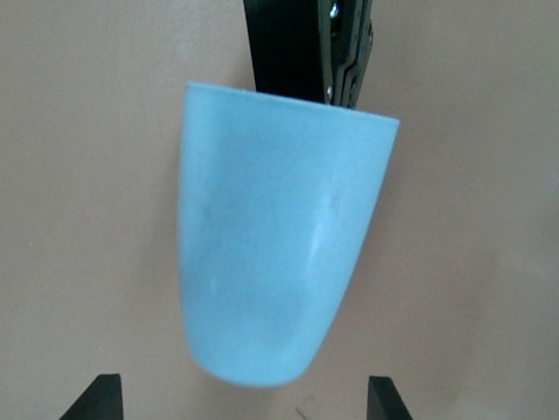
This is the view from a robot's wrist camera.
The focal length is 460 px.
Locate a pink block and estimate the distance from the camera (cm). Not in the image
